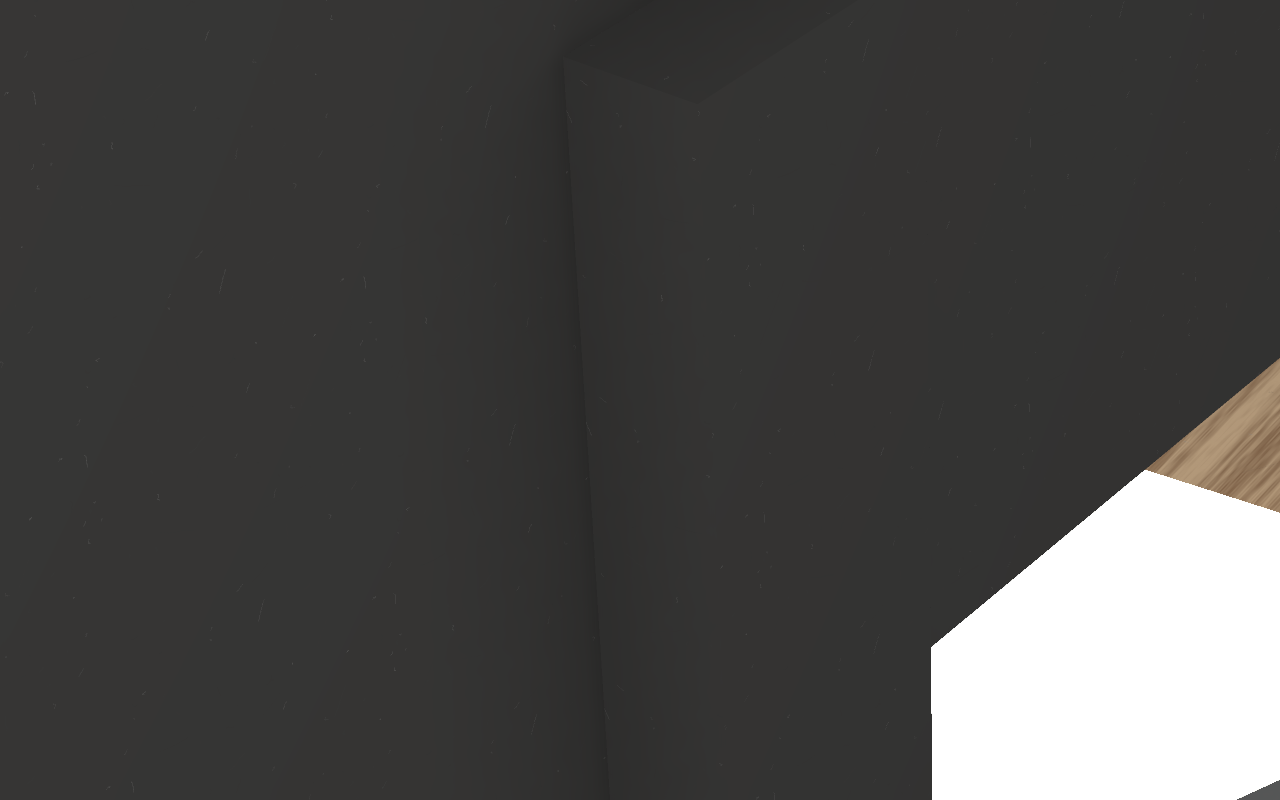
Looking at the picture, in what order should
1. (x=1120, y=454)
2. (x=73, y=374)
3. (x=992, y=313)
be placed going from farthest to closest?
(x=1120, y=454)
(x=992, y=313)
(x=73, y=374)

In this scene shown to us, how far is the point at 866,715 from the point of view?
2.260 ft

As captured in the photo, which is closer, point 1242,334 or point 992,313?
point 992,313

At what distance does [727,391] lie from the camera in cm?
62.4

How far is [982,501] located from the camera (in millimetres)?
752

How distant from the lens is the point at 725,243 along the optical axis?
24.03 inches

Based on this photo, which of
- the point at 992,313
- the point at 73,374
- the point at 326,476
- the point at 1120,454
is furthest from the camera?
the point at 1120,454

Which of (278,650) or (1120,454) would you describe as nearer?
(278,650)

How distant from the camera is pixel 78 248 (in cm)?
54.0

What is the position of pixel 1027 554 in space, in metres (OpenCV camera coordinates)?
(0.072, 0.029, 0.772)

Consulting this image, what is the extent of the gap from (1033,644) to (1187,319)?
0.172 metres

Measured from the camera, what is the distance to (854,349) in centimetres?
64.9

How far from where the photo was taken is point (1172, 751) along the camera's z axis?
3.000ft

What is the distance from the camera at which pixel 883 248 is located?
25.42 inches

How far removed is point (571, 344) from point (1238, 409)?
1876 millimetres

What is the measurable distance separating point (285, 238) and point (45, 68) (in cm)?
5.8

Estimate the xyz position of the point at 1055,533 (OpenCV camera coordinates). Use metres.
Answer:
(0.078, 0.025, 0.778)

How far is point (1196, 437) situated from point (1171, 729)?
5.073 feet

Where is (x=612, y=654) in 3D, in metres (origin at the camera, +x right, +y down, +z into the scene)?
(-0.004, 0.041, 0.664)

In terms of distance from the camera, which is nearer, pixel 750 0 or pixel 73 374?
pixel 73 374

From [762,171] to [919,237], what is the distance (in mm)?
49

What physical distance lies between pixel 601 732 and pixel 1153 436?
0.166m

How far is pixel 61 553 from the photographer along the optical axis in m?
0.557
